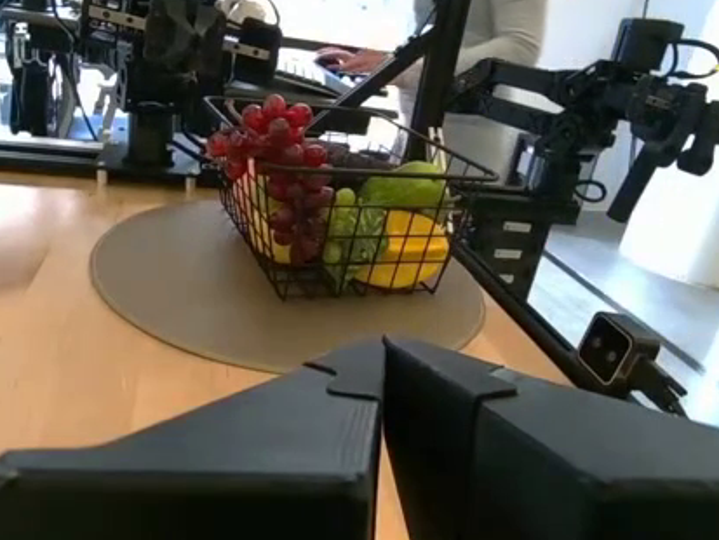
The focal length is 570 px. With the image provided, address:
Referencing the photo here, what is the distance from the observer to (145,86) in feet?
2.14

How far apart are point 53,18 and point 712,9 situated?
10.950ft

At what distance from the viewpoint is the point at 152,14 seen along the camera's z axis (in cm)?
50.0

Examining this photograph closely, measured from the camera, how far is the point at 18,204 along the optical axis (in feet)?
1.93

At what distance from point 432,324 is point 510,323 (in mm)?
87

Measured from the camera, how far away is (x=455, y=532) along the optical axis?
0.07m

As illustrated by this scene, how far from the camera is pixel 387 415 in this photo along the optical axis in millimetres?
94

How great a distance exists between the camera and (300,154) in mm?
444

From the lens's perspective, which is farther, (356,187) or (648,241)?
(648,241)

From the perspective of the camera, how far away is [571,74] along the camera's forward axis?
0.83 meters

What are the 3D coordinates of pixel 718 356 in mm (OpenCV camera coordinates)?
(1457, 351, 2357)

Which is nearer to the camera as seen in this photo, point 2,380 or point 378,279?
point 2,380

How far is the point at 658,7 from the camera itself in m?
3.29

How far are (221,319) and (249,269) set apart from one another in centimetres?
10.1

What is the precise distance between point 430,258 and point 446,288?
50 mm

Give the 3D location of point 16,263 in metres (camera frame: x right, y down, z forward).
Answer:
(-0.302, -0.005, 0.477)

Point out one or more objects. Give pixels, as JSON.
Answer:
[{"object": "windows", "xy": [310, 0]}]

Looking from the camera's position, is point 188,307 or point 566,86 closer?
point 188,307
